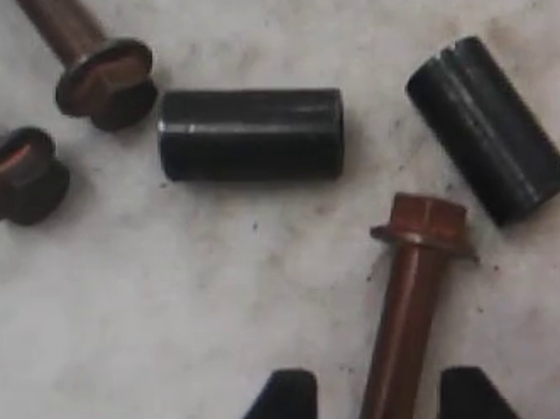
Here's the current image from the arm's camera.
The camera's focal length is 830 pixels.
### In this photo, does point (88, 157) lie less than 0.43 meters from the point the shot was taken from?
Yes.

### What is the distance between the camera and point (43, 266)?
Approximately 0.172 meters.

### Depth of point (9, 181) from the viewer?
The camera is 0.159 meters from point (9, 181).

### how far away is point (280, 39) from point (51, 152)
Around 0.051 meters.

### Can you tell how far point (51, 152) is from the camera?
About 0.167 meters from the camera.

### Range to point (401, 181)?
Approximately 0.167 meters.

